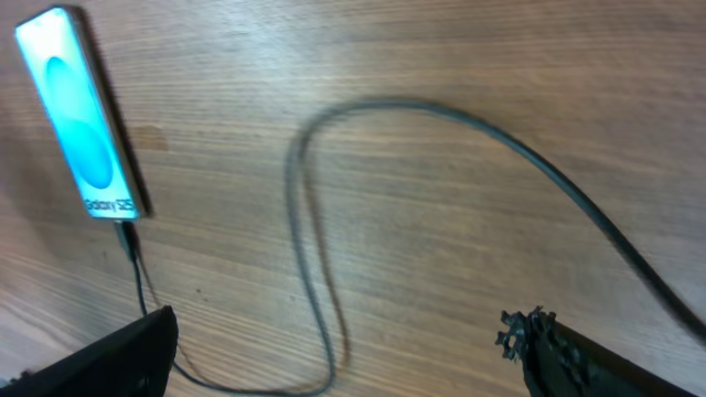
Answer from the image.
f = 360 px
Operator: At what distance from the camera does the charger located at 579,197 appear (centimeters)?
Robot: ~14.7 cm.
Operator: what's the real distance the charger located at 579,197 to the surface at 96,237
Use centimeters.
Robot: ~35.6 cm.
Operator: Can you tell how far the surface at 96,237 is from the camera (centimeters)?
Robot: ~30.9 cm.
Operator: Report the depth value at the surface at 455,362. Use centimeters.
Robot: ~20.0 cm.
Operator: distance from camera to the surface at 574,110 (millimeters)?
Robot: ~138 mm.
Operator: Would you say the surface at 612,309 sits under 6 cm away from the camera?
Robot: No.
